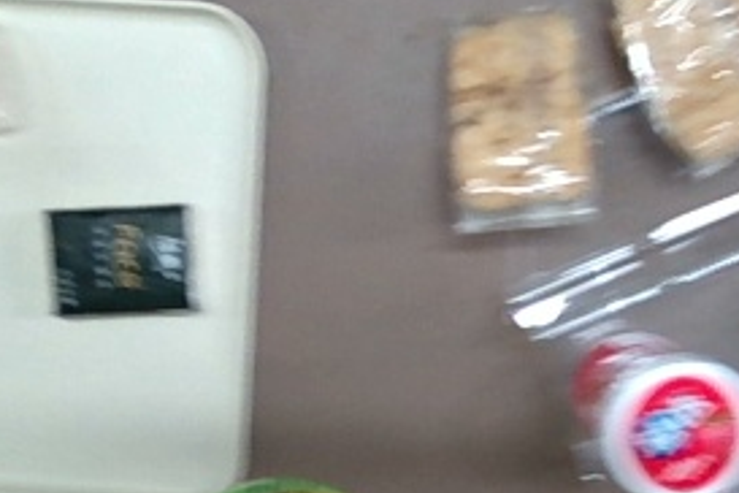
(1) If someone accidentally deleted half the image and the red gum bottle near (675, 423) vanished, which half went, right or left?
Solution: Right.
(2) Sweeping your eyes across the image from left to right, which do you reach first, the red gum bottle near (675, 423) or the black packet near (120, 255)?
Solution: The black packet.
